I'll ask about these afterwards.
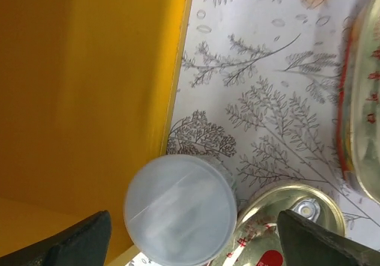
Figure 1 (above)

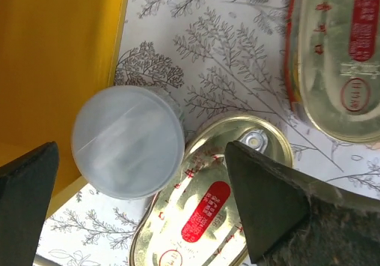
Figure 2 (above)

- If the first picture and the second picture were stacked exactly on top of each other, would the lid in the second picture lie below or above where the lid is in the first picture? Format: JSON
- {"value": "above"}
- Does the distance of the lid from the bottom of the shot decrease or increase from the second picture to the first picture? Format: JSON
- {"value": "decrease"}
